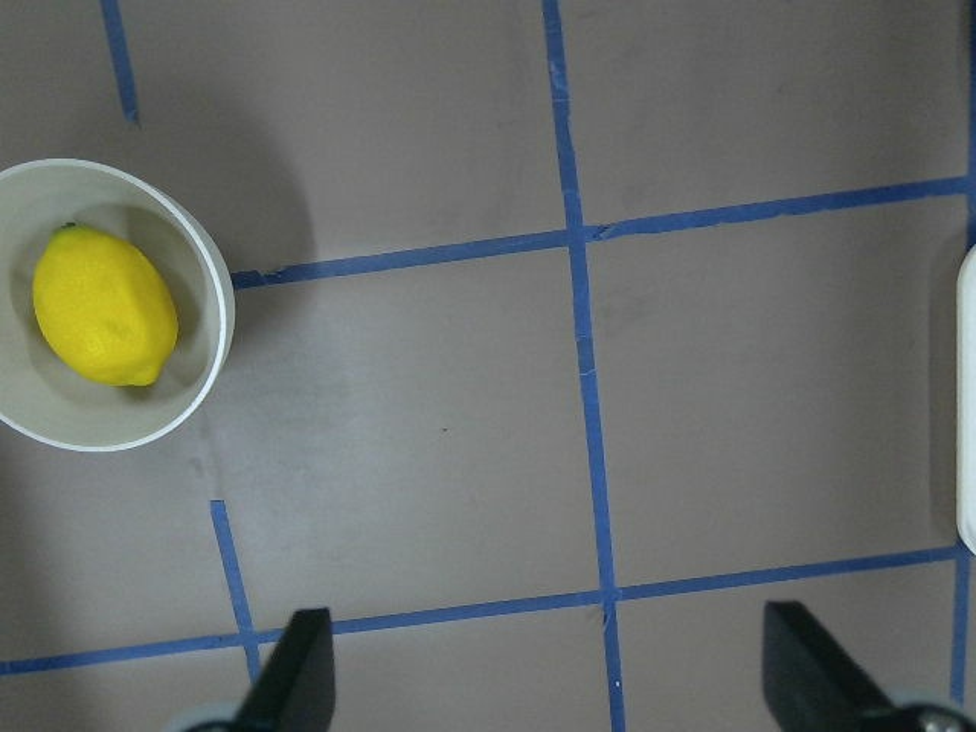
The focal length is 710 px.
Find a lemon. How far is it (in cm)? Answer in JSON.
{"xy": [105, 305], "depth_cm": 37.2}
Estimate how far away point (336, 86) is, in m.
0.401
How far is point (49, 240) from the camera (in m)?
0.378
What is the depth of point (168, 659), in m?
0.486
